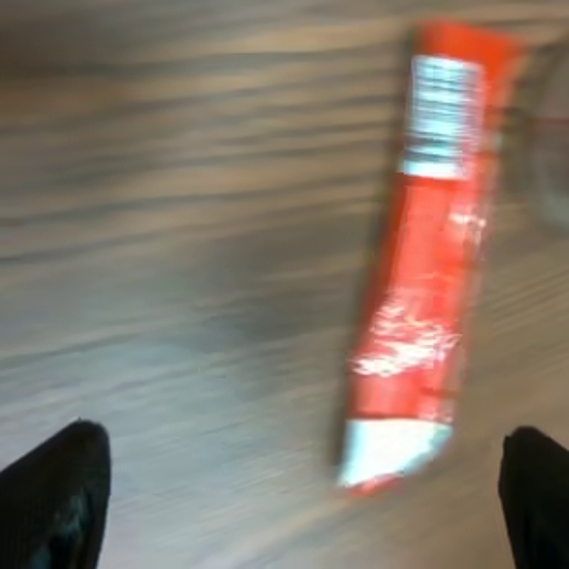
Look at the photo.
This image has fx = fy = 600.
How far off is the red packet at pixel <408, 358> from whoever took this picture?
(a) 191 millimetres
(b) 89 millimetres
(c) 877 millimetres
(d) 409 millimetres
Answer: a
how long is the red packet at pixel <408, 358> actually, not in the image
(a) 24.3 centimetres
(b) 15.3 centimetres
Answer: b
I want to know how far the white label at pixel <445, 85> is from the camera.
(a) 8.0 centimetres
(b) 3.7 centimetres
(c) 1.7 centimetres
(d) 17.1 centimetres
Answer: d
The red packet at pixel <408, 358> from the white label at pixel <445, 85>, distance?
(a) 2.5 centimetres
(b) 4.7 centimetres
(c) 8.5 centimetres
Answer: c
